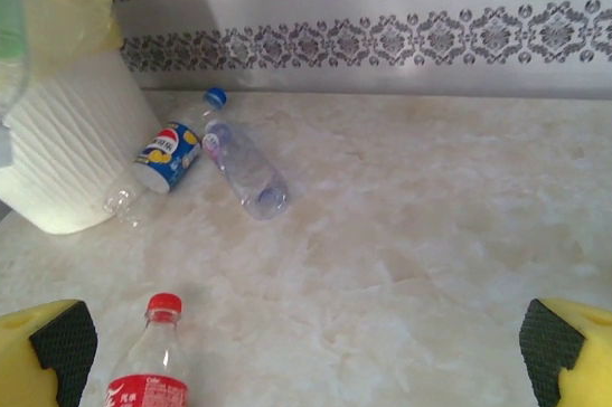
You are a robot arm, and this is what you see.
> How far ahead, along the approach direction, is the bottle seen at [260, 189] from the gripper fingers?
34.2 cm.
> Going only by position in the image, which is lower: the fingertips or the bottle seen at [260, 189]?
The fingertips.
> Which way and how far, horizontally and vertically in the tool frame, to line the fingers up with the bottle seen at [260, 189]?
4.9 cm left, 16.6 cm down.
